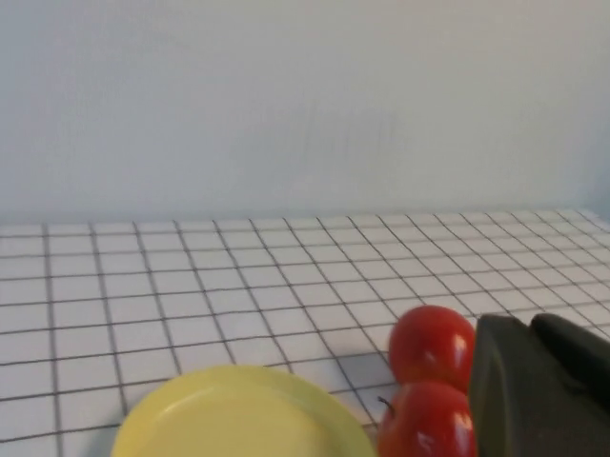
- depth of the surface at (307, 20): 633mm
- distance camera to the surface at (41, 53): 548mm
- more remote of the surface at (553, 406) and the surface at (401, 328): The surface at (401, 328)
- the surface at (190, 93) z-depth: 628mm
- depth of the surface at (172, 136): 649mm
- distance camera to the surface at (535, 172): 905mm
